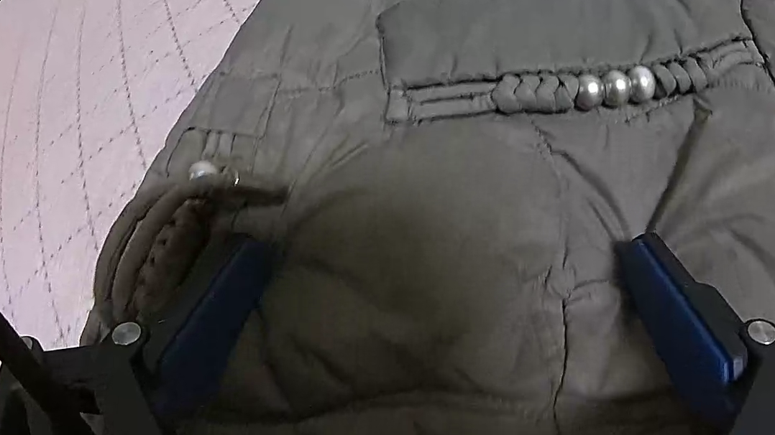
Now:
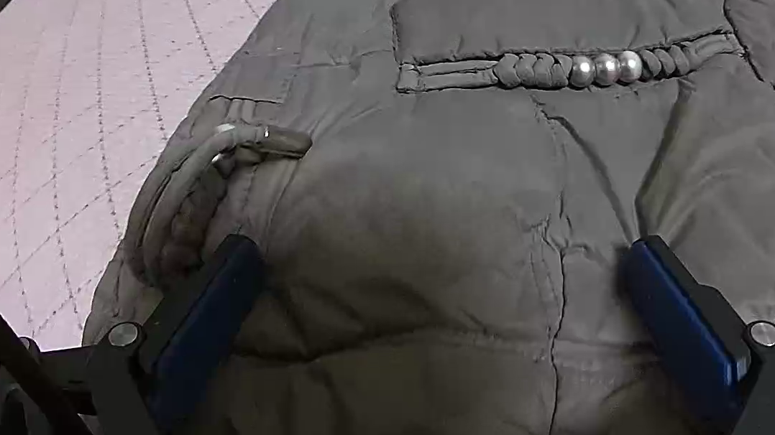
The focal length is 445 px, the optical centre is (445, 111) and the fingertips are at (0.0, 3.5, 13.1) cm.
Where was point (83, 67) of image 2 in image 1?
[62, 83]
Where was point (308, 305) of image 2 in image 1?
[295, 361]
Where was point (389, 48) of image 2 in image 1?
[375, 69]
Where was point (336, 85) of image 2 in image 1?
[319, 116]
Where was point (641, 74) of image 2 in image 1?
[654, 93]
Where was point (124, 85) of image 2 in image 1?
[102, 102]
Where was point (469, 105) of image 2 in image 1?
[465, 137]
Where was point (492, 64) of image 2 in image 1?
[490, 88]
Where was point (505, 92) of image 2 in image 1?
[504, 120]
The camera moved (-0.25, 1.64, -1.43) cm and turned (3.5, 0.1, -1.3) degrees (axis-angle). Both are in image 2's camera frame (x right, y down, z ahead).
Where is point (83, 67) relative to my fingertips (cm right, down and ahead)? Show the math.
In image 1: (62, 83)
Lens distortion: noticeable, but triangulation still works here
With the camera's turn undone = (62, 83) rotated by (-3.5, -0.1, 1.3) degrees = (62, 102)
Disparity in y = 102 - 67 = 35 px
Pixels from centre = 102 - 111 = -9 px
Depth = (focal length × move down - pixels from centre × move ahead) / disparity = (445 × 1.64 - (-9) × (-1.43)) / 35 = (729.8 - 12.87) / 35 = 716.93 / 35 = 20.5 cm
Right of the camera ≈ -22.4 cm
Down from the camera ≈ -2.7 cm
From the fingertips = (right, down, depth) - fingertips = (-22.4, -2.7, 20.5) - (0.0, 3.5, 13.1) = (-22.4, -6.2, 7.4) cm
Between the fingers? no
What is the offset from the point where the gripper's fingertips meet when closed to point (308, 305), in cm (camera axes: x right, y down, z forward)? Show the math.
In image 1: (295, 361)
Lens distortion: too large to triangulate
Depth ≈ 9.7 cm
Right of the camera ≈ -3.3 cm
Down from the camera ≈ 4.7 cm
From the fingertips = (right, down, depth) - fingertips = (-3.3, 4.7, 9.7) - (0.0, 3.5, 13.1) = (-3.3, 1.2, -3.4) cm
Between the fingers? maybe
